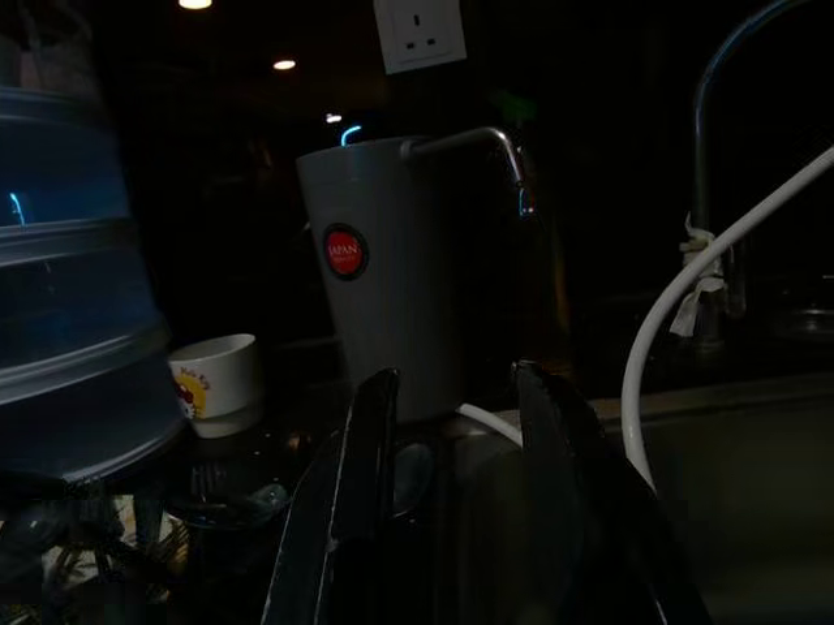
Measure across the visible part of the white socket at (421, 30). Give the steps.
Actual size ≈ 8.0 cm
Endpoints: (380, 37), (462, 24)
Apparent size = √((462 - 380)² + (37 - 24)²) = 83 px
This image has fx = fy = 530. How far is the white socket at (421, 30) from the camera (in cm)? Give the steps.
Distance from the camera = focal length · actual size / apparent size = 530 · 8.0 / 83 = 51.1 cm
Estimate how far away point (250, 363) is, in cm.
50.3
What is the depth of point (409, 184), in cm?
42.1
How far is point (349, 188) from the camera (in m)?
0.42
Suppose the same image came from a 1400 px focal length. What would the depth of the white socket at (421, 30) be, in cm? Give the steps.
Distance from the camera = focal length · actual size / apparent size = 1400 · 8.0 / 83 = 134.9 cm
